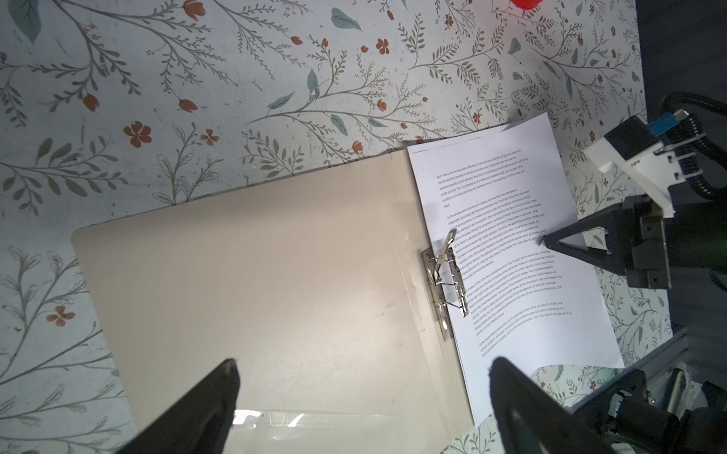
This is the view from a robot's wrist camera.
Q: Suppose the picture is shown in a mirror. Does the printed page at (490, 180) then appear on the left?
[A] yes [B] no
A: [A]
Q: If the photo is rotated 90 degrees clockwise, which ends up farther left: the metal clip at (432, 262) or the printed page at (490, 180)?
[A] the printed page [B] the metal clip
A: [B]
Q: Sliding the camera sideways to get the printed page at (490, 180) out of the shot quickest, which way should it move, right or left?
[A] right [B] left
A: [B]
